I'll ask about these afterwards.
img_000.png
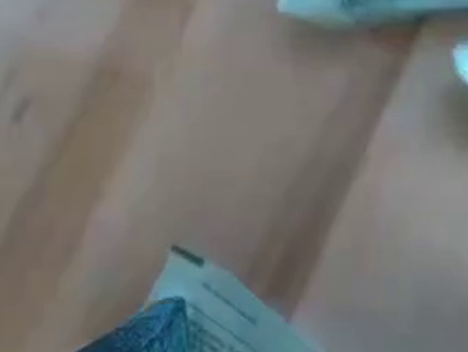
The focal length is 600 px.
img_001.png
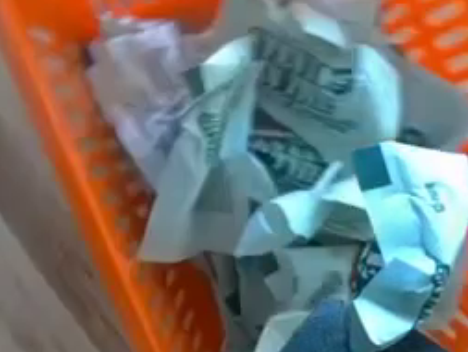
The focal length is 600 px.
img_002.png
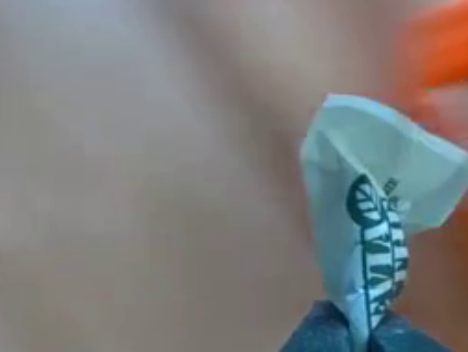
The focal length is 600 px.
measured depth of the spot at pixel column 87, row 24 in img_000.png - 13 cm
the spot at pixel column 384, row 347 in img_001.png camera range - 8 cm
